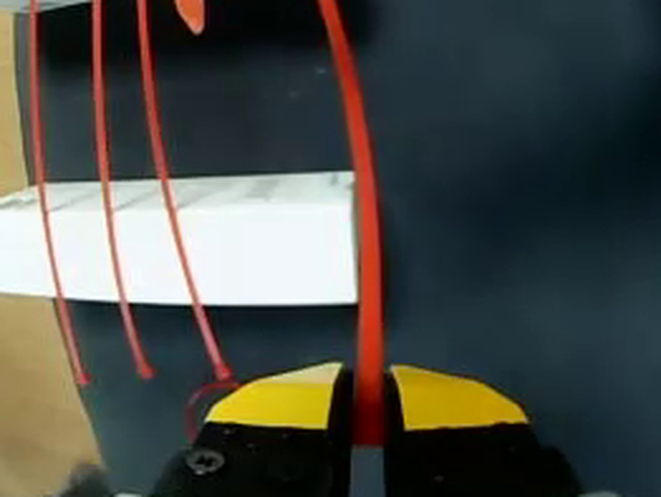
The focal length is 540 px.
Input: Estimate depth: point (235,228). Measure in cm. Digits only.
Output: 31.5
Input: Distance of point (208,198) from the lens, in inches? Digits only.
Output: 13.6
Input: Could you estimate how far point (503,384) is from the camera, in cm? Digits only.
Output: 46.4
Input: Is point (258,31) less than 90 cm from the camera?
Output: Yes
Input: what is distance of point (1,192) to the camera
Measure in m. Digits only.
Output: 1.277
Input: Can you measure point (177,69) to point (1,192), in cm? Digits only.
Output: 118.4
